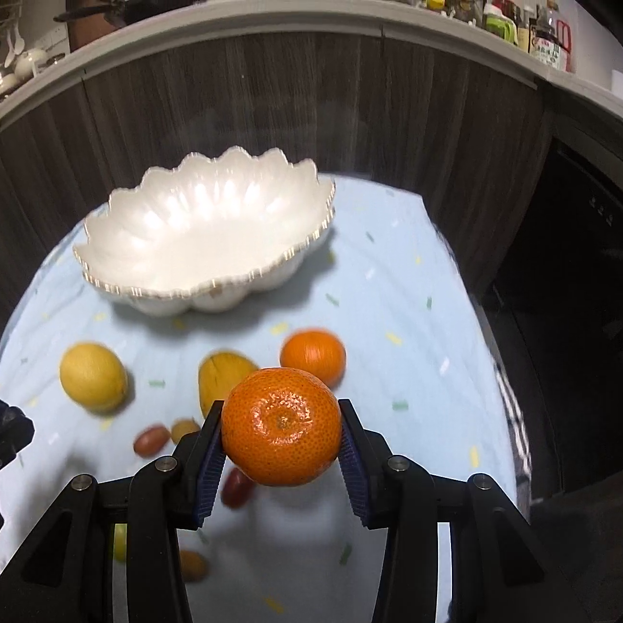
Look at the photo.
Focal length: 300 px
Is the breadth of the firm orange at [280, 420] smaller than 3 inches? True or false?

true

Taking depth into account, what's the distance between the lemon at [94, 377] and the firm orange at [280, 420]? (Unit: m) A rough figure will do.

Estimated: 0.17 metres.

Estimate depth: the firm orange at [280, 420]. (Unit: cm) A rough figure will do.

9 centimetres, roughly.

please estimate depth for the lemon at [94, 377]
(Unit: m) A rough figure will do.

0.19 metres or so.

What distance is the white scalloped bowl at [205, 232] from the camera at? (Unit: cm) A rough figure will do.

The depth is 34 centimetres.

